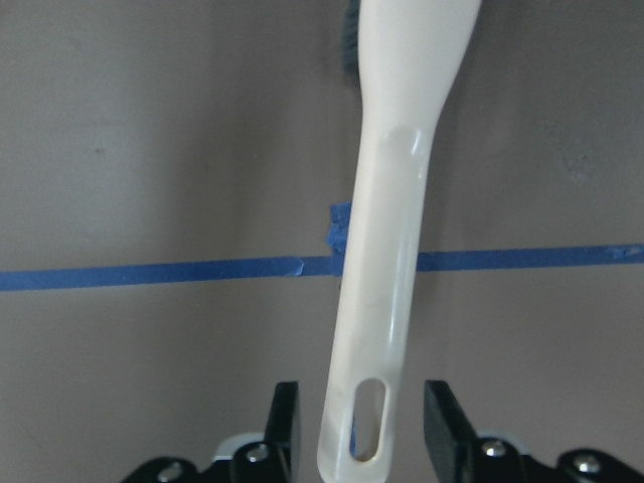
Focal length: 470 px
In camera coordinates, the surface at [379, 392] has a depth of 16.0 cm.
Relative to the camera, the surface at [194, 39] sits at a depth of 19.2 cm.
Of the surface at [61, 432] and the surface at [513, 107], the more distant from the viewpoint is the surface at [61, 432].
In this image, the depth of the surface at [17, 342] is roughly 23.5 cm.
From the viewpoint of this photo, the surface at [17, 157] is 20.6 cm away.
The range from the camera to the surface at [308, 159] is 20.8 cm.
